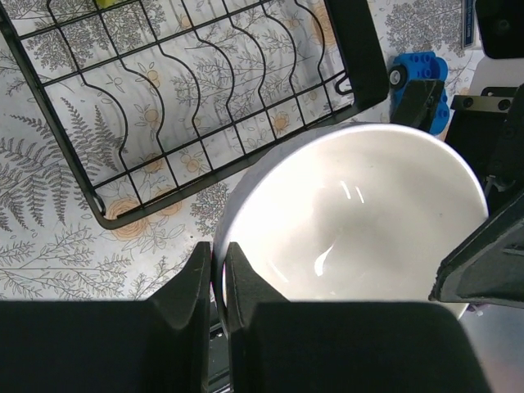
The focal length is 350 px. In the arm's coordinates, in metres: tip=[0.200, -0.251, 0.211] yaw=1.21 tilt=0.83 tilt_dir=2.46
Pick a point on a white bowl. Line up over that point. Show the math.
White bowl: at (356, 205)
Where the gripper would land: (160, 203)
Gap right in the image: about 0.074 m
Gap up in the image: about 0.014 m
Image right, in the arm's axes = (cos(yaw), sin(yaw)) = (cos(1.21), sin(1.21)) = (0.353, 0.936)
Image up, in the arm's axes = (-sin(yaw), cos(yaw)) = (-0.936, 0.353)
Move = gap right * image right + gap up * image up = 0.074 * (0.353, 0.936) + 0.014 * (-0.936, 0.353) = (0.013, 0.074) m
New position = tip + move = (0.200, -0.251) + (0.013, 0.074) = (0.213, -0.177) m
Distance to move = sqrt(0.013^2 + 0.074^2) = 0.075 m
Already lined up (within 0.02 m)? 0.075 >= 0.02, so no
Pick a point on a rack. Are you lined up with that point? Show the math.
Rack: at (182, 57)
Where the gripper would land: (160, 203)
Gap right in the image: about 0.028 m
Gap up in the image: about 0.136 m
Image right, in the arm's axes = (cos(yaw), sin(yaw)) = (cos(1.21), sin(1.21)) = (0.353, 0.936)
Image up, in the arm's axes = (-sin(yaw), cos(yaw)) = (-0.936, 0.353)
Move = gap right * image right + gap up * image up = 0.028 * (0.353, 0.936) + 0.136 * (-0.936, 0.353) = (-0.117, 0.074) m
New position = tip + move = (0.200, -0.251) + (-0.117, 0.074) = (0.083, -0.177) m
Distance to move = sqrt((-0.117)^2 + 0.074^2) = 0.138 m
Lined up (within 0.02 m)? 0.138 >= 0.02, so no
